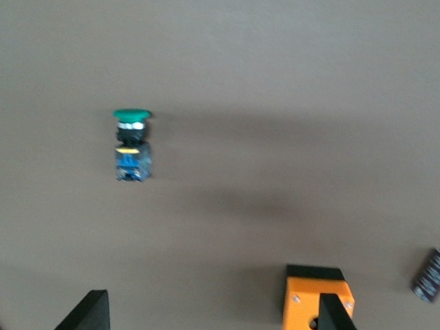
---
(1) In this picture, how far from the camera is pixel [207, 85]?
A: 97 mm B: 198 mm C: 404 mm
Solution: C
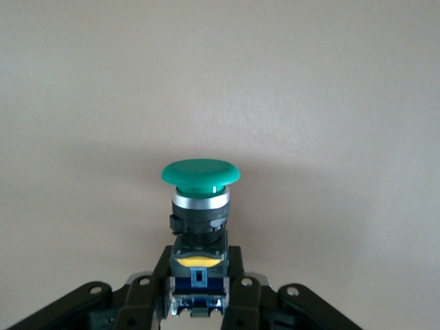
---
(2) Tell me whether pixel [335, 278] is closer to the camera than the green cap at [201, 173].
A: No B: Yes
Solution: A
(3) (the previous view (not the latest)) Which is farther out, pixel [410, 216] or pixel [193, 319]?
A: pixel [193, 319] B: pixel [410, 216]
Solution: A
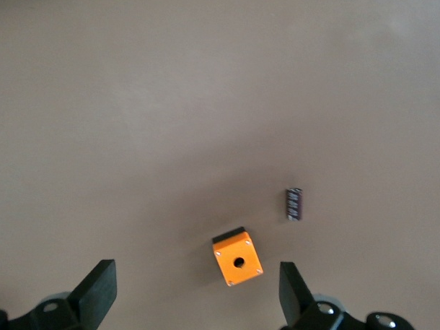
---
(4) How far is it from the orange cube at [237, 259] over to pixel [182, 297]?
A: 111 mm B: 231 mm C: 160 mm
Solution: C
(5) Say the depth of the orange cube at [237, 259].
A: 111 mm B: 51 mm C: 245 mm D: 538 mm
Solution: D
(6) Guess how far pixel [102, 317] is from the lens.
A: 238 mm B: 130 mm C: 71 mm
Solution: B
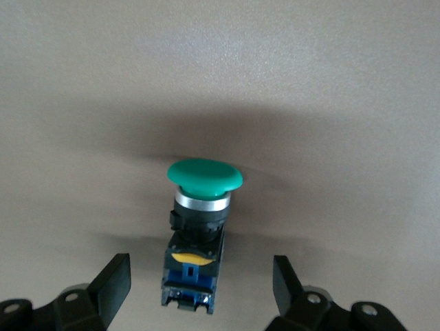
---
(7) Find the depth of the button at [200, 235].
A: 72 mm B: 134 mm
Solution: B
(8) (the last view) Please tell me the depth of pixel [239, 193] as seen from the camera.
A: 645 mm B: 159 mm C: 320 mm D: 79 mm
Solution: B
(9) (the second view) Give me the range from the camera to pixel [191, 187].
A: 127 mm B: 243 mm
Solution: A
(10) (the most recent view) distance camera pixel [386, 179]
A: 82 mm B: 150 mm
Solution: B
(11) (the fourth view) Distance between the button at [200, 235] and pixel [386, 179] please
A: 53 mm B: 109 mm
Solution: B
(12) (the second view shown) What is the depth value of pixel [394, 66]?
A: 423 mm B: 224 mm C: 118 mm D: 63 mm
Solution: B
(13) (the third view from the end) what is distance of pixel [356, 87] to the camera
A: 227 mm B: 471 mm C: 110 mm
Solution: A
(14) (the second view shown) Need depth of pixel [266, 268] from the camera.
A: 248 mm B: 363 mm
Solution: A
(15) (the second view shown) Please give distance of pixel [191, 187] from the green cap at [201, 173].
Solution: 8 mm
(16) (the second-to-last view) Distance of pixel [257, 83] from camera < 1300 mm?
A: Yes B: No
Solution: A
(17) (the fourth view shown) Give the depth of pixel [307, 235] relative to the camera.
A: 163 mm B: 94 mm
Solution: A
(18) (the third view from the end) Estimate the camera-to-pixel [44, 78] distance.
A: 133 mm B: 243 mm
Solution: B
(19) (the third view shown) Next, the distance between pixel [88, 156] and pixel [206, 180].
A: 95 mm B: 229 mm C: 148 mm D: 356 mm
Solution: B
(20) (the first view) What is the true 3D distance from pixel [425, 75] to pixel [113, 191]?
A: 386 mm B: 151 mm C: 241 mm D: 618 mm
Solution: A
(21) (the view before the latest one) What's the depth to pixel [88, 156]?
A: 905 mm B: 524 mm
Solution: B
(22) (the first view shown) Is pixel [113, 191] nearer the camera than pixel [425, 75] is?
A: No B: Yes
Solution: A
